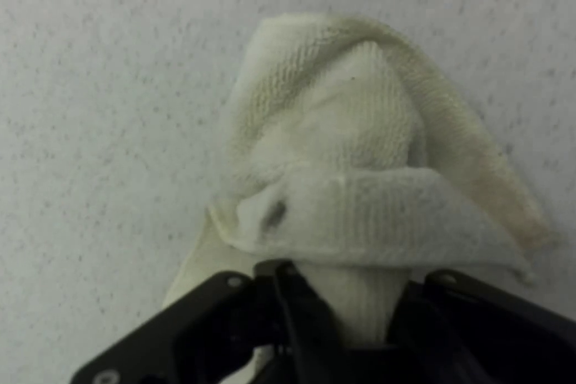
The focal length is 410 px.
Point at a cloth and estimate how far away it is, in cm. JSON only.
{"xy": [377, 191], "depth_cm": 11.8}
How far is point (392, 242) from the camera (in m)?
0.120
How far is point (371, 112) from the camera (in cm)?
13.5
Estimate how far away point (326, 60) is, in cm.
14.2
